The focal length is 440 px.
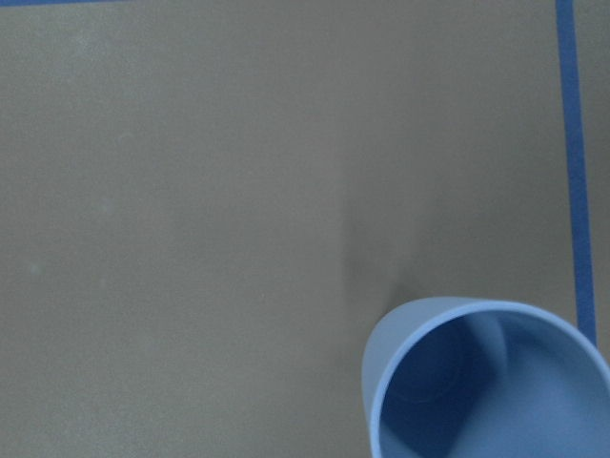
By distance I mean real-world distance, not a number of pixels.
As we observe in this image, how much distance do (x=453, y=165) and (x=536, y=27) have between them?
0.092 metres

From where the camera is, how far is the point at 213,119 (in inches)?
9.73

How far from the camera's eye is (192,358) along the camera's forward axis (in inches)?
9.55

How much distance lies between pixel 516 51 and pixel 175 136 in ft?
0.644

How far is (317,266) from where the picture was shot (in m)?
0.244

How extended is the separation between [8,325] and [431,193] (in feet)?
0.801

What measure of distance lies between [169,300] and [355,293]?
102mm

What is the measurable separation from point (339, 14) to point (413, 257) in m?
0.142

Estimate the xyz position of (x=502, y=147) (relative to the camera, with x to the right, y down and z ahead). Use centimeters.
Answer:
(10.9, -4.7, 24.5)

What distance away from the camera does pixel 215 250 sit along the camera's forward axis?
0.244 m

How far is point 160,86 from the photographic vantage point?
248 millimetres

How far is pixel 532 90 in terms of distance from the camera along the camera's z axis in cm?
24.7

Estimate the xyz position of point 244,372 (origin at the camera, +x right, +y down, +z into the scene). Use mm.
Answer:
(-33, 77, 242)

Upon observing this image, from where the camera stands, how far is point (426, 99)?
247 mm

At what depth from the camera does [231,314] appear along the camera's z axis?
24.3cm

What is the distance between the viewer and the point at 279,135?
24.6cm

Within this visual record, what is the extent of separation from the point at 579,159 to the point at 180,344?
0.242m

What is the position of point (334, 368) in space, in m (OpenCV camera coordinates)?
(0.016, 0.075, 0.242)
